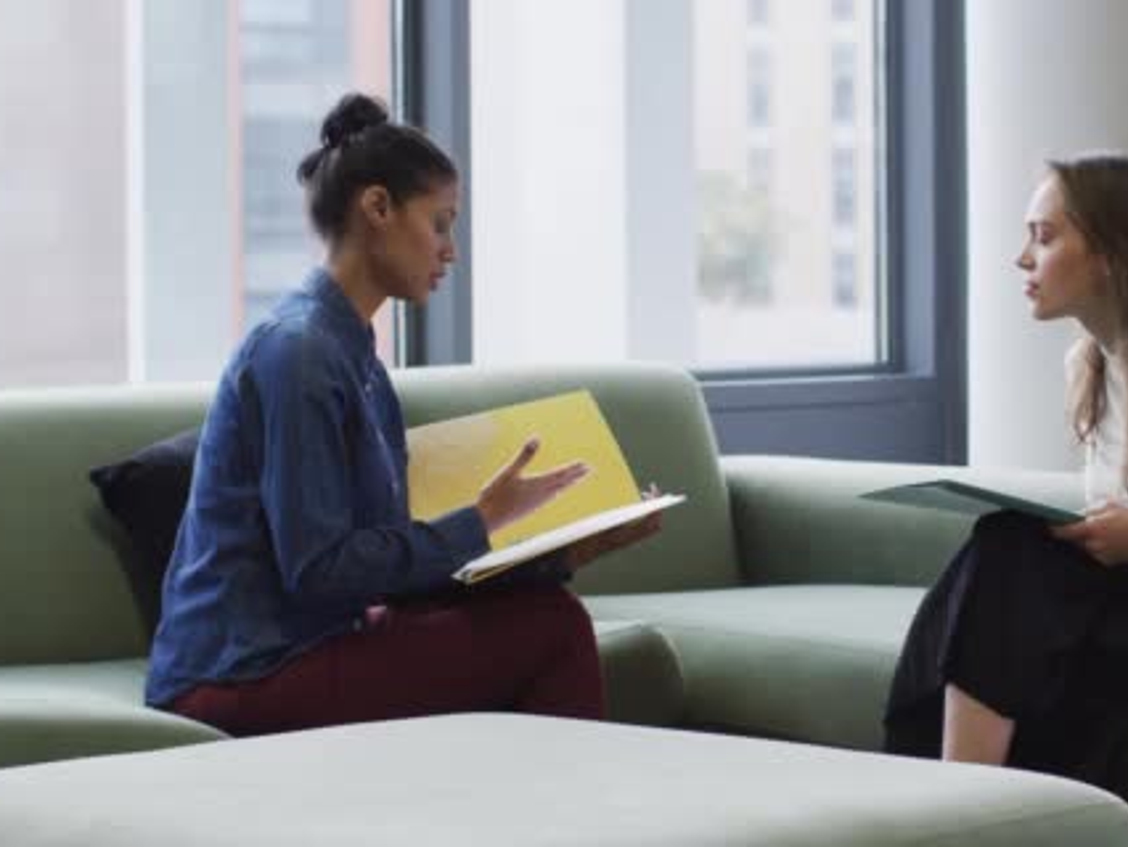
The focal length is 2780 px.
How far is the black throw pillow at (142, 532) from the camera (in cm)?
383.0
